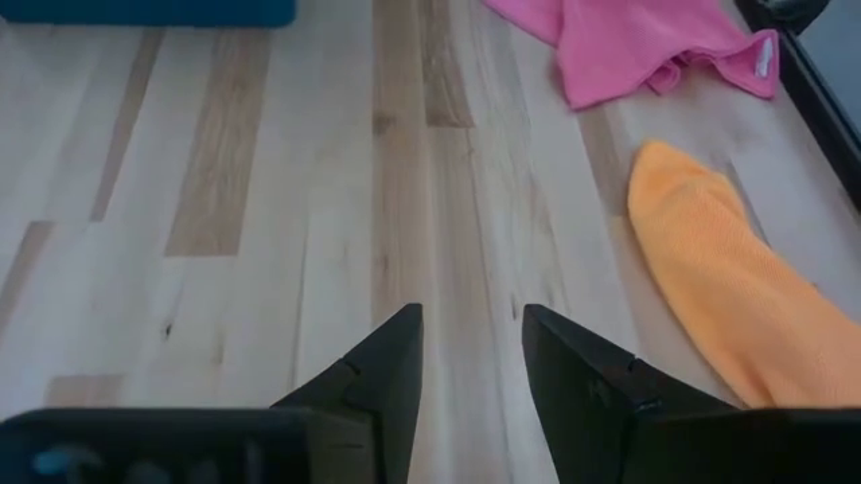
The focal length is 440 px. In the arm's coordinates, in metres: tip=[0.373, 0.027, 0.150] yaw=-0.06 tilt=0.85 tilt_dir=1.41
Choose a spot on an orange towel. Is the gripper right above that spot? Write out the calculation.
Orange towel: at (775, 336)
Going straight down, the gripper lands at: (416, 409)
Offset right in the image: about 0.211 m
Offset up in the image: about 0.038 m
Image right, in the arm's axes = (cos(yaw), sin(yaw)) = (cos(-0.06), sin(-0.06)) = (0.998, -0.060)
Image up, in the arm's axes = (-sin(yaw), cos(yaw)) = (0.060, 0.998)
Move = offset right * image right + offset up * image up = 0.211 * (0.998, -0.060) + 0.038 * (0.060, 0.998) = (0.213, 0.025) m
New position = tip + move = (0.373, 0.027) + (0.213, 0.025) = (0.586, 0.052) m
Length of the move = sqrt(0.213^2 + 0.025^2) = 0.214 m
Lined up (within 0.02 m)? 0.214 >= 0.02, so no
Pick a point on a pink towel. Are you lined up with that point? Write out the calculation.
Pink towel: at (626, 41)
Going straight down, the gripper lands at: (416, 409)
Offset right in the image: about 0.191 m
Offset up in the image: about 0.328 m
Image right, in the arm's axes = (cos(yaw), sin(yaw)) = (cos(-0.06), sin(-0.06)) = (0.998, -0.060)
Image up, in the arm's axes = (-sin(yaw), cos(yaw)) = (0.060, 0.998)
Move = offset right * image right + offset up * image up = 0.191 * (0.998, -0.060) + 0.328 * (0.060, 0.998) = (0.210, 0.316) m
New position = tip + move = (0.373, 0.027) + (0.210, 0.316) = (0.583, 0.343) m
Length of the move = sqrt(0.210^2 + 0.316^2) = 0.379 m
Lined up (within 0.02 m)? 0.379 >= 0.02, so no
